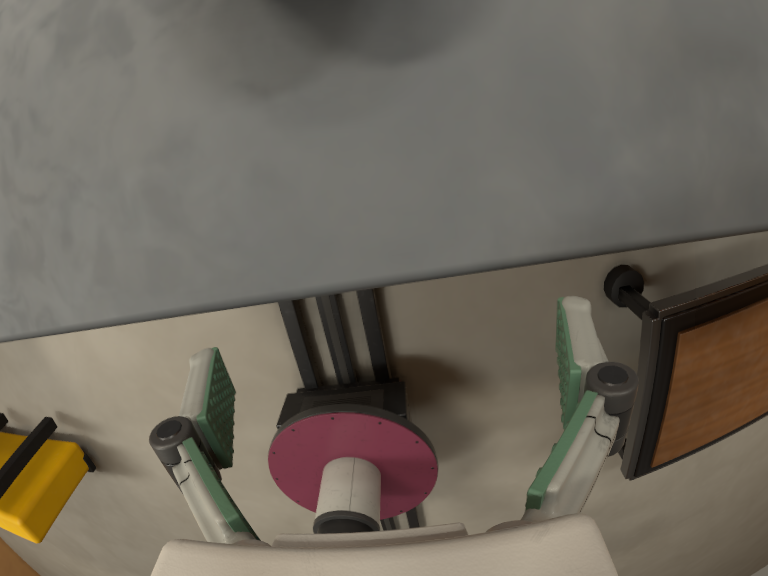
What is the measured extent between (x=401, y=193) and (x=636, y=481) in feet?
6.469

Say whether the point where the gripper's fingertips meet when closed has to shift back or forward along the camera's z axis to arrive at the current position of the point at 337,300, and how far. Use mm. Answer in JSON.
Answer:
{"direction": "forward", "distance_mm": 907}

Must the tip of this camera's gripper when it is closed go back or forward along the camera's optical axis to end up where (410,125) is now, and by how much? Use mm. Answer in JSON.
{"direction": "back", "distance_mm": 21}

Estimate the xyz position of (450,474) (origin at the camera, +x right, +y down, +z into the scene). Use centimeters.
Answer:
(24.9, 69.7, 135.9)

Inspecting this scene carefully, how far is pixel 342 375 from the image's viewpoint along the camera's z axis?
1145mm

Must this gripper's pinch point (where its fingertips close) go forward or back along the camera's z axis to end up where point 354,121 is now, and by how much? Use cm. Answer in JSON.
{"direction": "back", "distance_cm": 2.2}

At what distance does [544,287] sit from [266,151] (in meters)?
1.044

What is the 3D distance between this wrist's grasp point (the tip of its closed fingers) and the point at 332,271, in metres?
0.038

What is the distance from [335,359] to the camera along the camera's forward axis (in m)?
1.126

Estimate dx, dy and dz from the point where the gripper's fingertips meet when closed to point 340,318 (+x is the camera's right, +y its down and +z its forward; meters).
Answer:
(-0.119, 0.058, 0.917)

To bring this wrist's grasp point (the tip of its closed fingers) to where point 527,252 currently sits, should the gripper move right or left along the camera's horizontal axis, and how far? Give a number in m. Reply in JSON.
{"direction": "right", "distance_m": 0.057}

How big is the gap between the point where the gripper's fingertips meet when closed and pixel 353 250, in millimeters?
42

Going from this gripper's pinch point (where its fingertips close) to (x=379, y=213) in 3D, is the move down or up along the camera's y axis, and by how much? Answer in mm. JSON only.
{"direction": "up", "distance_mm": 53}

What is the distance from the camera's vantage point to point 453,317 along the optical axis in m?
1.096

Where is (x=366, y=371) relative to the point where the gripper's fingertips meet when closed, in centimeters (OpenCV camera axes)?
(-5.4, 22.5, 101.6)

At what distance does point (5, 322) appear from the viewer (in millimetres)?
174

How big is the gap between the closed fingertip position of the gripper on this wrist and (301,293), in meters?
0.043

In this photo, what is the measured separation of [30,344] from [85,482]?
900mm

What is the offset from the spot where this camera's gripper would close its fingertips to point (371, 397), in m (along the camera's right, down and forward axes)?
(-0.035, 0.270, 0.886)

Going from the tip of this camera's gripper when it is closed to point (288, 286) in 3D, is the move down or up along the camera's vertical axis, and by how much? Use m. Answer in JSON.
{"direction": "up", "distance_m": 0.026}
